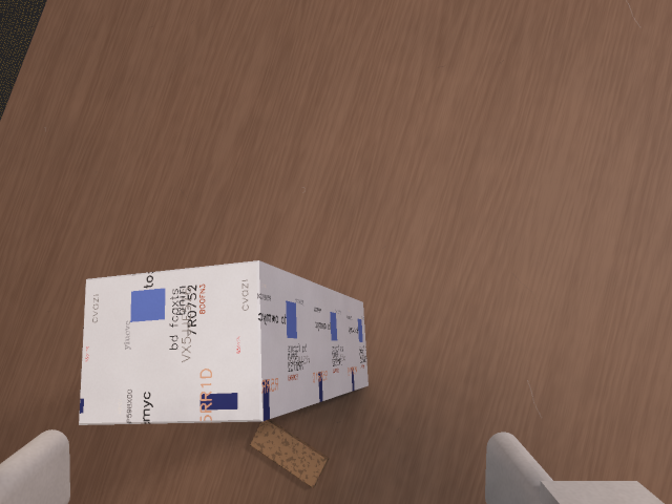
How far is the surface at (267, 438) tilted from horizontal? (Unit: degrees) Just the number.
0
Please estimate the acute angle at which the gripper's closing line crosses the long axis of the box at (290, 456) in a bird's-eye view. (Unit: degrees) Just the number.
28
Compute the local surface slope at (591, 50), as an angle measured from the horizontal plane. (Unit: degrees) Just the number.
0
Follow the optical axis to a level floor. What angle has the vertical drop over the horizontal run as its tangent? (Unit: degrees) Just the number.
71
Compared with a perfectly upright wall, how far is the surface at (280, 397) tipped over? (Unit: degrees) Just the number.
0
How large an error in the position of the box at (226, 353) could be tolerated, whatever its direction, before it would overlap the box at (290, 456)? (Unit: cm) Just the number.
2.0
